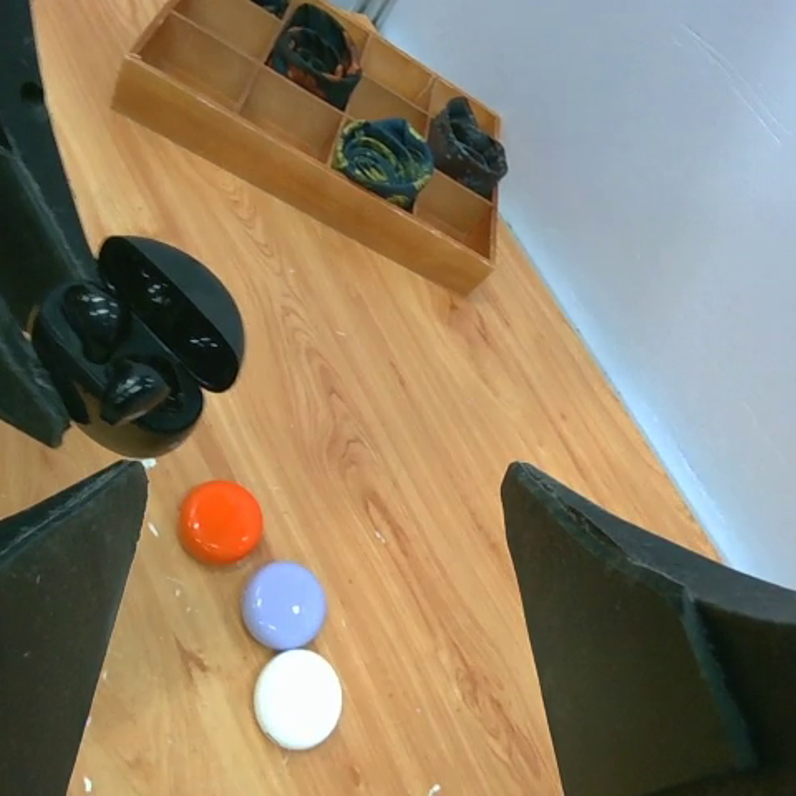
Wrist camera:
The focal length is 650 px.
- Distance from the end of the fingers to the black earbud at <95, 314>, please. [centimetres]
- 6.6 cm
